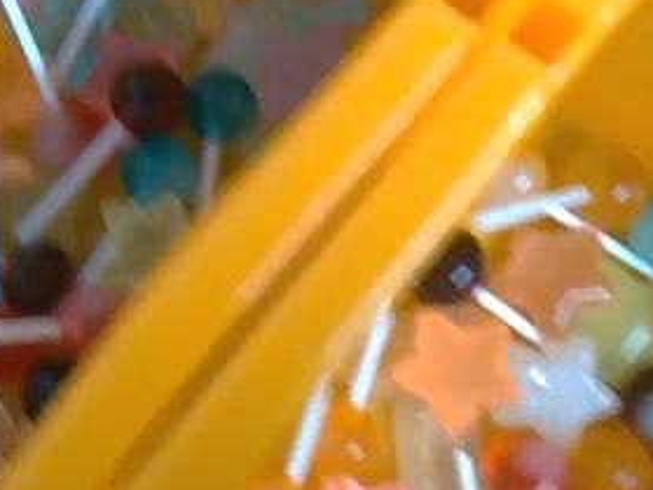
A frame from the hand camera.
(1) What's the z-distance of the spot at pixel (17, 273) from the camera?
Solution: 16.1 centimetres
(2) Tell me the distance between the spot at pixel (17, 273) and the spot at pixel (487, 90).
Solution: 9.4 centimetres
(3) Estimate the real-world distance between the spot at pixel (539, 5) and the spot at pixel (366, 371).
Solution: 7.9 centimetres
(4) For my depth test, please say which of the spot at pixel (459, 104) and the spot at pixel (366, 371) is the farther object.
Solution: the spot at pixel (366, 371)
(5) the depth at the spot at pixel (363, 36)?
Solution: 17.2 centimetres
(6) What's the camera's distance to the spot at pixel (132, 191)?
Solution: 16.5 centimetres
